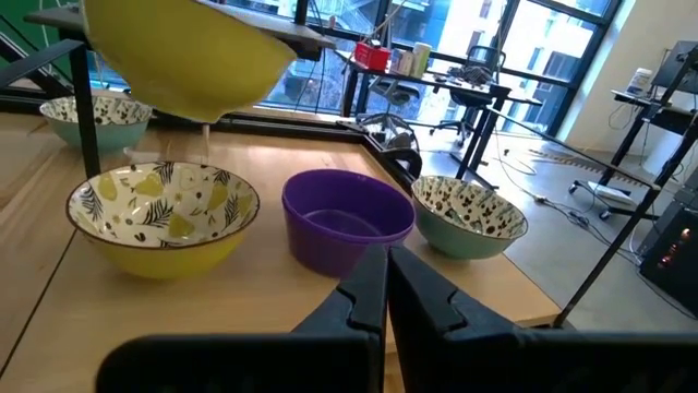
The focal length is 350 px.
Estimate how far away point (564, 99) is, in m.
3.935
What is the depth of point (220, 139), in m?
0.613
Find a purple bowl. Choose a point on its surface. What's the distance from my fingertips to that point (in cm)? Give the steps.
Where the fingertips would meet: pixel (390, 257), depth ≈ 10.9 cm
Purple bowl: pixel (350, 213), depth ≈ 36.3 cm
Forward = object depth - fingertip depth = 36.3 - 10.9 = 25.4 cm
Right of the fingertips ≈ -1.6 cm
Down from the fingertips ≈ -0.2 cm
Distance = sqrt(forward^2 + right^2 + down^2) = sqrt(25.4^2 + (-1.6)^2 + (-0.2)^2) = 25.5 cm
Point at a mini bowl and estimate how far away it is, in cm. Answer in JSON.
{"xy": [122, 115], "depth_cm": 52.0}
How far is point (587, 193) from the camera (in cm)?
326.2
